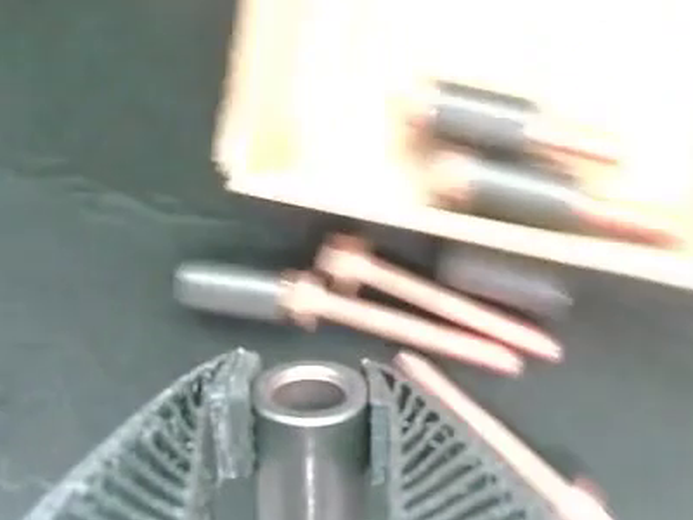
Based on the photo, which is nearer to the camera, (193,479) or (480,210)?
(193,479)

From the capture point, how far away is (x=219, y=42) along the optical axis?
0.269 m

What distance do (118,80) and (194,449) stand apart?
202mm

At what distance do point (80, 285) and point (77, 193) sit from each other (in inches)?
1.31

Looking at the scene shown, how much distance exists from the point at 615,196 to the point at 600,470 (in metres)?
0.090

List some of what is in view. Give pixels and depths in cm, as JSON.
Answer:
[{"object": "dark sleeve", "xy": [309, 498], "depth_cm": 11.8}, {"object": "cardboard box", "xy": [347, 210], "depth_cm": 22.3}]

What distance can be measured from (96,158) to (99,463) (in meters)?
0.199

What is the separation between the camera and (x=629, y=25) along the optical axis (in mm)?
244

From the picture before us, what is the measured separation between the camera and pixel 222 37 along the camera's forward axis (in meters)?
0.269

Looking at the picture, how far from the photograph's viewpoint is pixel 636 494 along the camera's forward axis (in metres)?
0.255

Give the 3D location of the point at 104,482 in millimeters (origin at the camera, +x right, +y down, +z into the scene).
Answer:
(-30, 28, 98)

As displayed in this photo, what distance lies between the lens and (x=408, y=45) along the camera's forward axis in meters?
0.256

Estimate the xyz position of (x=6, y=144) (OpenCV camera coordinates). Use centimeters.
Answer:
(-12.4, -4.2, 28.7)

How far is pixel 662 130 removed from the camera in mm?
244

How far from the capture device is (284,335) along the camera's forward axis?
273mm

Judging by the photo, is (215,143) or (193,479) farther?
(215,143)

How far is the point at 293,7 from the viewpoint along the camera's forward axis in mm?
242

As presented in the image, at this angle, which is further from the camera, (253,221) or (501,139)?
(253,221)
